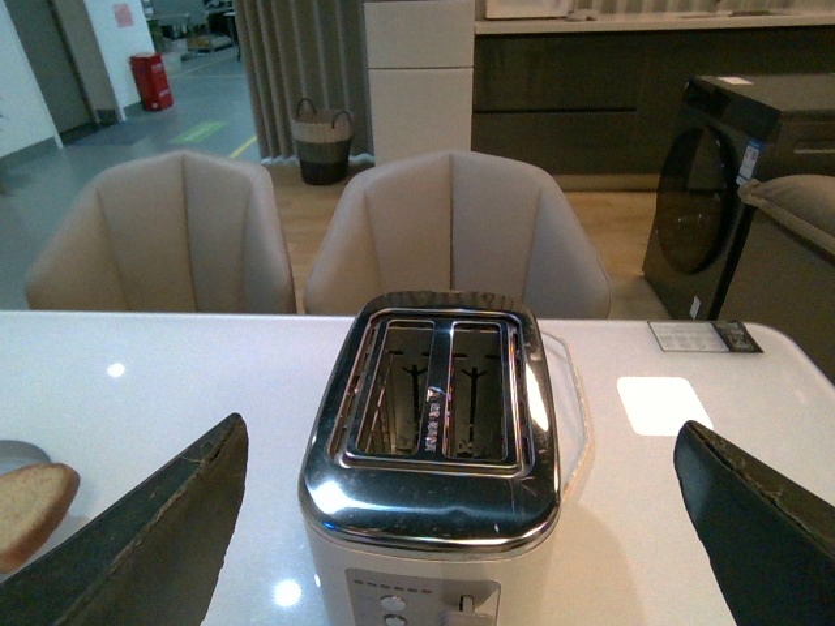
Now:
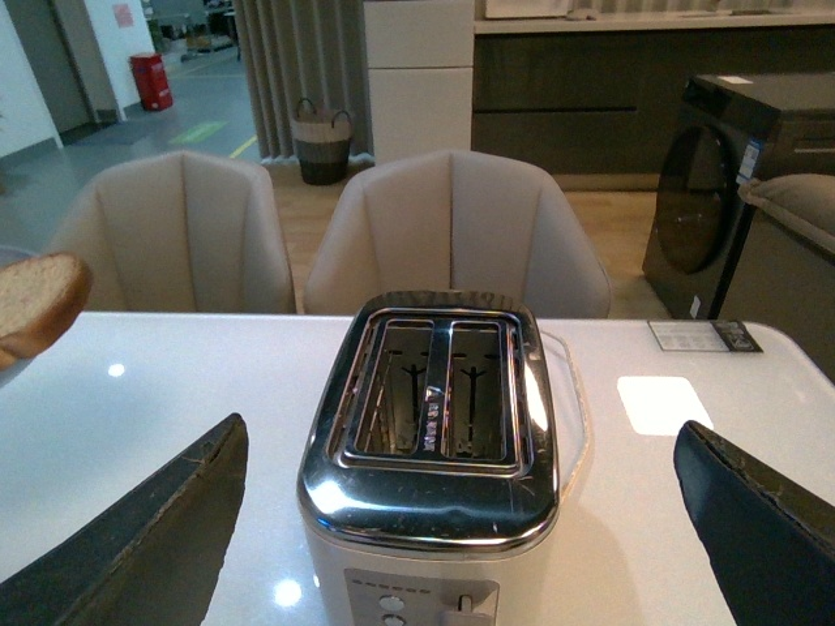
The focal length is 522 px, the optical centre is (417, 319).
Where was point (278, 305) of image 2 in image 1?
[278, 305]
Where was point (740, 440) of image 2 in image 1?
[740, 440]
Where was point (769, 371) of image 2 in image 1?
[769, 371]
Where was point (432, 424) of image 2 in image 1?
[433, 424]
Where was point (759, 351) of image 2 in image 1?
[760, 352]
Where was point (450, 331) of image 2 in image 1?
[451, 332]
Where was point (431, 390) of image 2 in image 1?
[432, 390]
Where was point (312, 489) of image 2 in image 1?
[313, 489]
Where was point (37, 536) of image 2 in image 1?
hidden
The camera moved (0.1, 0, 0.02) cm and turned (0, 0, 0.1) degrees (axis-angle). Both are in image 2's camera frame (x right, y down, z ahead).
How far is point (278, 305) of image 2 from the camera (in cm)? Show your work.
Match in image 1: (278, 305)
Lens distortion: small
Corrected for the turn = (278, 305) rotated by (0, 0, -0.1) degrees = (278, 305)
Parallax in x = 278 - 278 = 0 px, too small to triangulate
Depth by eye ≈ 89.0 cm
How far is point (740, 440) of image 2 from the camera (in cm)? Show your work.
Match in image 1: (740, 440)
Lens distortion: small
Corrected for the turn = (740, 440) rotated by (0, 0, -0.1) degrees = (740, 439)
Parallax in y = 439 - 440 = -1 px, too small to triangulate
Depth by eye ≈ 57.0 cm
